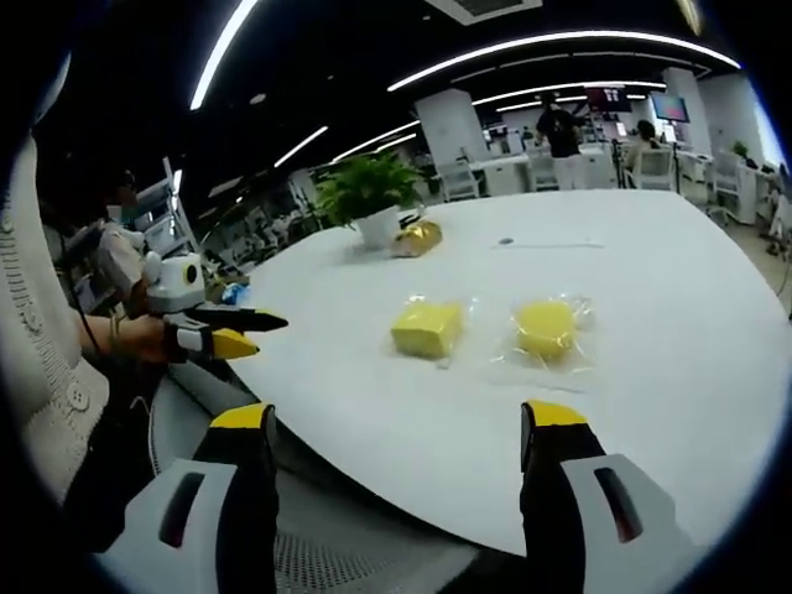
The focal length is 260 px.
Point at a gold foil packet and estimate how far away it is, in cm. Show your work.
Location: (422, 235)
Edge pixels: (393, 253), (439, 226)
Span in pixels = sqrt((439 - 393)^2 + (253 - 226)^2) = 53 px
True span ≈ 16.1 cm
Depth = focal length * true span / span in pixels = 260 * 16.1 / 53 = 79.0 cm
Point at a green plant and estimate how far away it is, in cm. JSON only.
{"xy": [369, 185], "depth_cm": 79.4}
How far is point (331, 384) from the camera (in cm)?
36.9
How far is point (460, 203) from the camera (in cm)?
119.3
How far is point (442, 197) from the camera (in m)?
3.951
